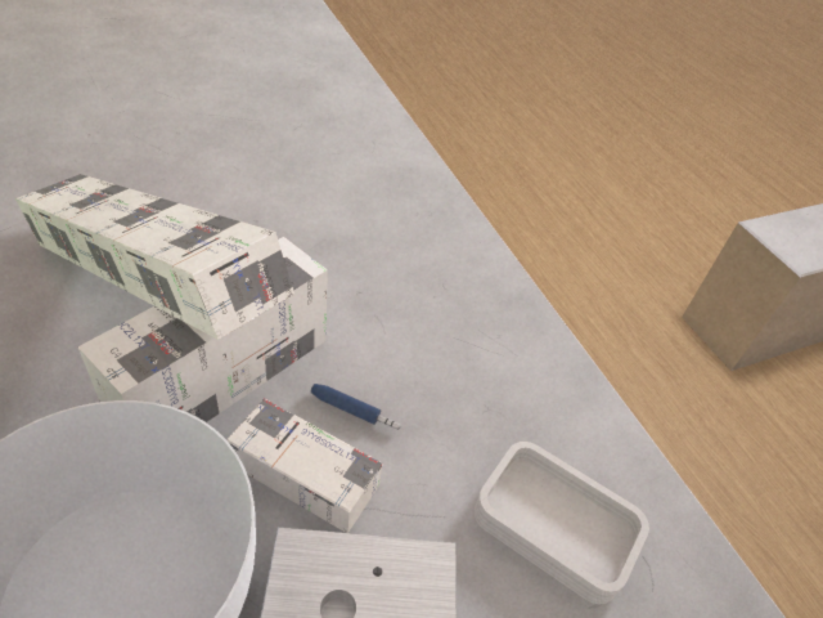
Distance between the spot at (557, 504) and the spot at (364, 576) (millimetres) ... 114
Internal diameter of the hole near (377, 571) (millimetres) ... 4
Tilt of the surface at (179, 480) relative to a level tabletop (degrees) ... 70
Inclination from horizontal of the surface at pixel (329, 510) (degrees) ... 90
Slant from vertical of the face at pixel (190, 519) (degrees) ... 90
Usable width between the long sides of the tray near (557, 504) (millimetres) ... 43
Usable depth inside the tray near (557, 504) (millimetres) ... 12
